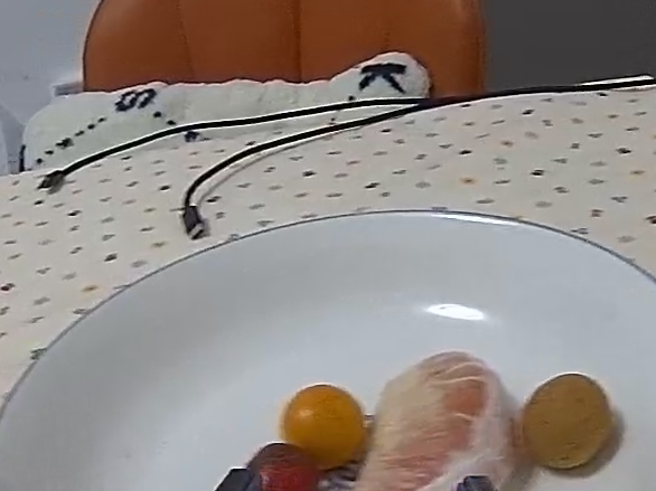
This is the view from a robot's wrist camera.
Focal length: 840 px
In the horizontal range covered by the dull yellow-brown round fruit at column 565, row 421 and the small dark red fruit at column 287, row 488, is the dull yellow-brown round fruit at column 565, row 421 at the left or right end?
right
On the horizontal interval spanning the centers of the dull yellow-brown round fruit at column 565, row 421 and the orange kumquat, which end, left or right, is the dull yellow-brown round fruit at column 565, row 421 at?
right
